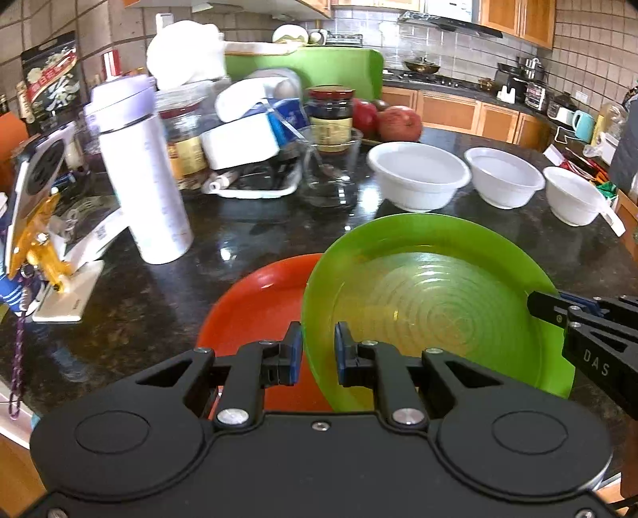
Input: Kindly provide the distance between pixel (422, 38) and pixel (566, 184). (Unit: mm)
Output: approx 2776 millimetres
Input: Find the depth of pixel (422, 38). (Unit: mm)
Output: Its depth is about 2170 millimetres.
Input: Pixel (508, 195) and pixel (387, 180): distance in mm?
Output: I get 174 millimetres.
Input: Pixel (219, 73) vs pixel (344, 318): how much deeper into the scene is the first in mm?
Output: Looks like 208 millimetres.
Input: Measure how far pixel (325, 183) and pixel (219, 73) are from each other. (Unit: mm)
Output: It comes to 262 millimetres.
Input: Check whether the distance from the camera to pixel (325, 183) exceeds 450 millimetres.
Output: nope
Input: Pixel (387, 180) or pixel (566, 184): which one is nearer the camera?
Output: Pixel (387, 180), I think.
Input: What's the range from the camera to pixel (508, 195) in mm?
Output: Pixel (508, 195) sits about 331 millimetres away.
